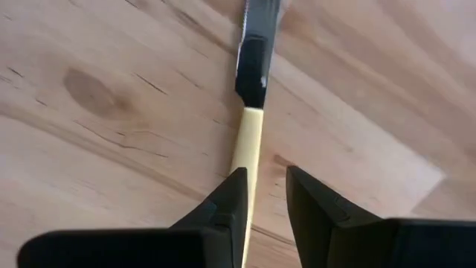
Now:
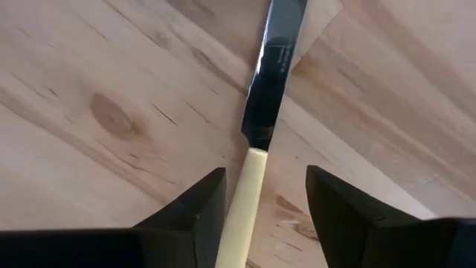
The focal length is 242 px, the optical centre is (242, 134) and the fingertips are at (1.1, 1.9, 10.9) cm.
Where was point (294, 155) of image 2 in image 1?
[287, 112]
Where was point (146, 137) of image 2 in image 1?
[133, 111]
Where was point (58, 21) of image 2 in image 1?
out of view
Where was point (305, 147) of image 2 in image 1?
[297, 103]
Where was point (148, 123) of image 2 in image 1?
[134, 96]
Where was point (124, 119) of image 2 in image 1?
[106, 94]
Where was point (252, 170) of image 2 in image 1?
[250, 129]
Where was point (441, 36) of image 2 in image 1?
out of view
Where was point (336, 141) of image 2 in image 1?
[325, 94]
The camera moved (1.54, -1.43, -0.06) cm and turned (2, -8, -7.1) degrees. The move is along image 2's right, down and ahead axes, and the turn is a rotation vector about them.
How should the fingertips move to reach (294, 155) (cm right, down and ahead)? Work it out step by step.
Same point in image 1: (287, 112)
Lens distortion: small
Without the rotation = (287, 112) rotated by (-2, 8, 7.1) degrees = (325, 128)
Disparity in x = 325 − 294 = 31 px
Pixels from centre = 325 − 242 = 83 px
Depth = (focal length × move right − pixels from centre × move ahead) ÷ disparity = (242 × 1.54 − 83 × (-0.06)) ÷ 31 = (372.68 − (-4.98)) ÷ 31 = 377.66 ÷ 31 = 12.2 cm
Right of the camera = (x − centre x) × depth ÷ focal length = (294 − 242) × 12.2 ÷ 242 = 2.6 cm
Down from the camera = (y − centre y) × depth ÷ focal length = (155 − 134) × 12.2 ÷ 242 = 1.1 cm
Offset = (right, down, depth) − fingertips = (2.6, 1.1, 12.2) − (1.1, 1.9, 10.9) = (1.5, -0.8, 1.3) cm
Would closing now pinch that exact spot? maybe
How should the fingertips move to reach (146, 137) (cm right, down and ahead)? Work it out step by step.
Same point in image 1: (133, 111)
Lens distortion: small
Without the rotation = (133, 111) rotated by (-2, 8, 7.1) degrees = (175, 110)
Disparity in x = 175 − 146 = 29 px
Pixels from centre = 175 − 242 = -67 px
Depth = (focal length × move right − pixels from centre × move ahead) ÷ disparity = (242 × 1.54 − (-67) × (-0.06)) ÷ 29 = (372.68 − 4.02) ÷ 29 = 368.66 ÷ 29 = 12.7 cm
Right of the camera = (x − centre x) × depth ÷ focal length = (146 − 242) × 12.7 ÷ 242 = -5.0 cm
Down from the camera = (y − centre y) × depth ÷ focal length = (137 − 134) × 12.7 ÷ 242 = 0.2 cm
Offset = (right, down, depth) − fingertips = (-5.0, 0.2, 12.7) − (1.1, 1.9, 10.9) = (-6.1, -1.7, 1.8) cm
Would closing now pinch that exact spot? no
